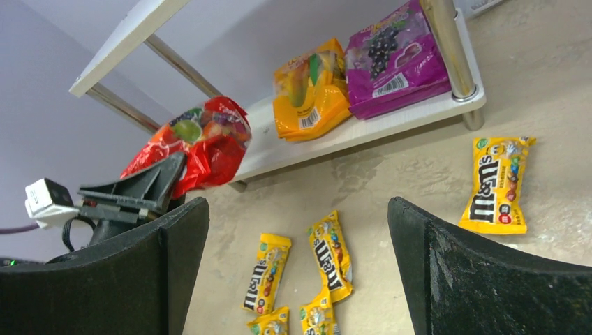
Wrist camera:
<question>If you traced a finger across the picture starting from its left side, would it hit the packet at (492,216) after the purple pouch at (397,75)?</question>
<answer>yes</answer>
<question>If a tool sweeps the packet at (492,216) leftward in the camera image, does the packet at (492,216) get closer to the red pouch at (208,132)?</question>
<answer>yes</answer>
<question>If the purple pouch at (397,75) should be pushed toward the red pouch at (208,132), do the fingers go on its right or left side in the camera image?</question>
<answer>right</answer>
